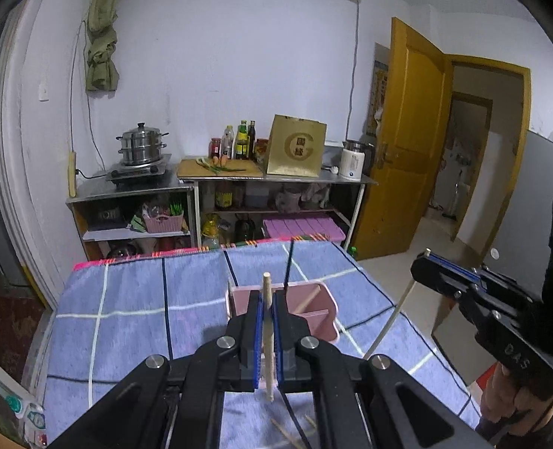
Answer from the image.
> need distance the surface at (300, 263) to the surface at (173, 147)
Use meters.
1.231 meters
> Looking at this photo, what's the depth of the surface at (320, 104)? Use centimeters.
150.0 centimeters
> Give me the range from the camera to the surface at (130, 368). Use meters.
0.272 meters
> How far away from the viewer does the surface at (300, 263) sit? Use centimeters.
59.5 centimeters
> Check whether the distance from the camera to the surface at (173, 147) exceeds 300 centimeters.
No
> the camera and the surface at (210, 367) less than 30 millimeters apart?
No
